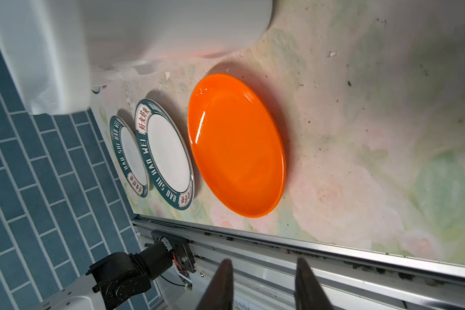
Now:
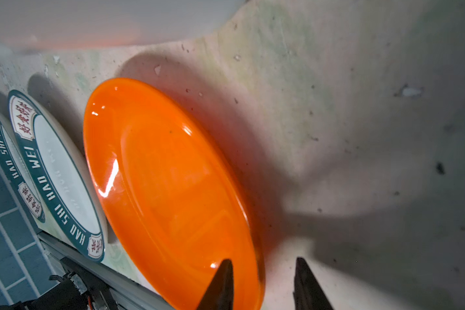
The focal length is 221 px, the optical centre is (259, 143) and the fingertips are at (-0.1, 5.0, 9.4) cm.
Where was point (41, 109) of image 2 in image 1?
[159, 106]
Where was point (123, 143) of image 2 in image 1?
[210, 109]
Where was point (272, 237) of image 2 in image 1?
[289, 148]
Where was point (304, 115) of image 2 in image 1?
[296, 74]
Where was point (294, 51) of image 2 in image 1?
[288, 46]
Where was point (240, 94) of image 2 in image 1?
[267, 72]
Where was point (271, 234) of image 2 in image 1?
[289, 146]
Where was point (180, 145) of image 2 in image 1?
[240, 105]
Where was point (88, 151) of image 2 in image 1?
[189, 118]
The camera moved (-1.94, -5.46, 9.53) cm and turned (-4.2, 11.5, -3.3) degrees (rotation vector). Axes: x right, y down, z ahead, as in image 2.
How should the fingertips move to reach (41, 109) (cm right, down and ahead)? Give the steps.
Same point in image 1: (159, 106)
Lens distortion: small
Without the rotation = (159, 106) rotated by (4.2, -11.5, 3.3) degrees = (100, 75)
Parallax in x = 100 - 41 = 59 px
Pixels from centre = 100 - 259 = -159 px
Depth = (focal length * move right - pixels from centre * move ahead) / parallax = (221 * (-1.94) - (-159) * 9.53) / 59 = (-428.74 - (-1515.27)) / 59 = 1086.53 / 59 = 18.4 cm
Right of the camera: about -18.2 cm
Down from the camera: about -2.7 cm
From the fingertips = (right, down, depth) - fingertips = (-18.2, -2.7, 18.4) - (-0.1, 5.0, 9.4) = (-18.1, -7.7, 9.0) cm
Is that point where the fingertips would close? no
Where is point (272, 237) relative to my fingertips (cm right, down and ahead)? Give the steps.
Same point in image 1: (289, 148)
Lens distortion: small
Without the rotation = (289, 148) rotated by (4.2, -11.5, 3.3) degrees = (245, 132)
Parallax in y = 132 - 237 = -105 px
Pixels from centre = 132 - 143 = -11 px
Depth = (focal length * move down - pixels from centre * move ahead) / parallax = (221 * (-5.46) - (-11) * 9.53) / (-105) = (-1206.66 - (-104.83)) / (-105) = -1101.83 / (-105) = 10.5 cm
Right of the camera: about 0.6 cm
Down from the camera: about 4.2 cm
From the fingertips = (right, down, depth) - fingertips = (0.6, 4.2, 10.5) - (-0.1, 5.0, 9.4) = (0.7, -0.8, 1.1) cm
Is that point where the fingertips would close? maybe
